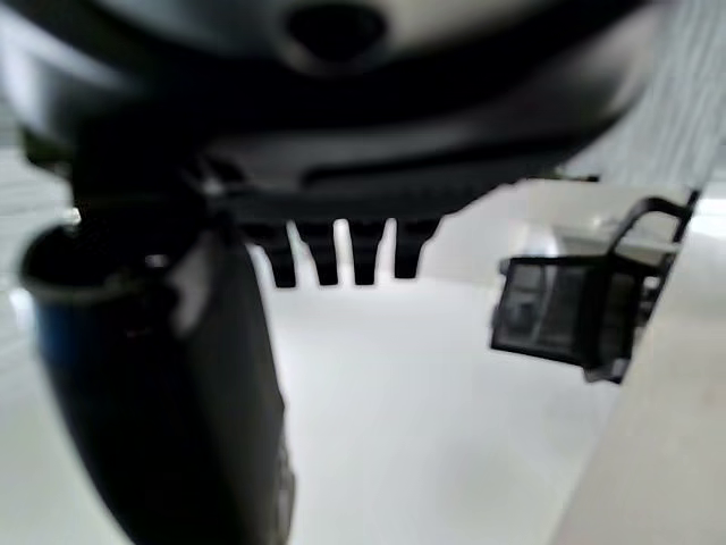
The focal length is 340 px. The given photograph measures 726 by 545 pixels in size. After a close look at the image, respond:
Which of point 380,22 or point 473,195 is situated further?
point 473,195

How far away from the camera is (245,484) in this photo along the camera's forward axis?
64 millimetres

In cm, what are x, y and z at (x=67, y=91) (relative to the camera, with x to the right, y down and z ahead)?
(-3.6, -2.4, 4.2)

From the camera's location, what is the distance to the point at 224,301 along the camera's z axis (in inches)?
2.25

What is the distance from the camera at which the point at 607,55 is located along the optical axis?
0.156ft

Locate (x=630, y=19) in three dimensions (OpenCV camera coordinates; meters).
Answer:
(0.034, -0.034, 0.043)

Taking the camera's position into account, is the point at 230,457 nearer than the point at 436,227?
Yes

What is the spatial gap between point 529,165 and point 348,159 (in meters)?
0.035

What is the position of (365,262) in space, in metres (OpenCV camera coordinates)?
(0.002, -0.010, 0.157)

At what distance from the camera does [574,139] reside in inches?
2.39

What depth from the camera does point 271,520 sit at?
0.238 feet

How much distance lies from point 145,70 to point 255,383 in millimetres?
50

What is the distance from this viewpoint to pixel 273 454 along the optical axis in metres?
0.071

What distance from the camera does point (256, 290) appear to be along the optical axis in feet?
0.217

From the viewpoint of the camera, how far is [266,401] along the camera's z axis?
6.8 cm

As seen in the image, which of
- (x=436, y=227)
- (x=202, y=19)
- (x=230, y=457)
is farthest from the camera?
(x=436, y=227)

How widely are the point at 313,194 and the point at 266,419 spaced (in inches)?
1.76

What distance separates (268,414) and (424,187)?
0.054 metres

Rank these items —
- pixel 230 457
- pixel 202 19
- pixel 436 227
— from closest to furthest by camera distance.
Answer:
pixel 202 19, pixel 230 457, pixel 436 227

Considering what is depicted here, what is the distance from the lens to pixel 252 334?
0.063 m

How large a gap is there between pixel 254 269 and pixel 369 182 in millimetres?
28

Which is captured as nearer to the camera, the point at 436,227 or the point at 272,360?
the point at 272,360
